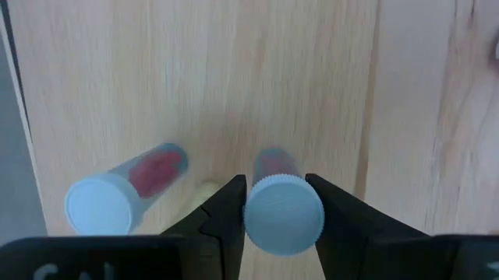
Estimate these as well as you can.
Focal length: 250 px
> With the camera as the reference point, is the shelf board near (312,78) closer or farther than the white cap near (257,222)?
farther
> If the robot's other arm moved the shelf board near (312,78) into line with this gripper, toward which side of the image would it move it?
left
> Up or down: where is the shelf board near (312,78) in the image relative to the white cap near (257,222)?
up
